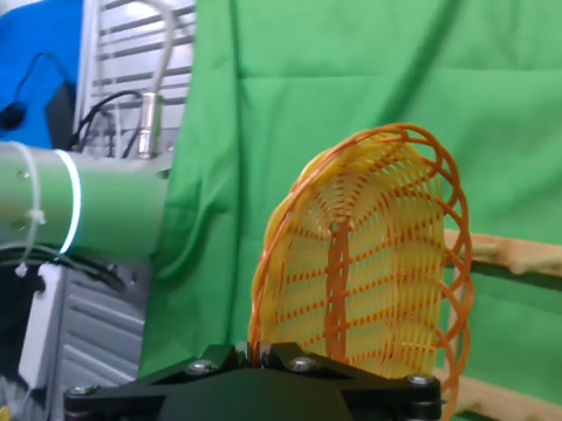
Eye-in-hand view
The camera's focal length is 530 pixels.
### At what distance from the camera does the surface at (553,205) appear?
The depth is 0.400 m.

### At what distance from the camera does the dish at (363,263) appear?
The depth is 0.247 m.

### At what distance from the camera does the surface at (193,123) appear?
The depth is 0.622 m.

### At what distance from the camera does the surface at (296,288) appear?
The depth is 0.224 m.

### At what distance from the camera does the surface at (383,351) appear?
The depth is 0.251 m.

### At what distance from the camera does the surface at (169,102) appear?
The depth is 0.691 m.

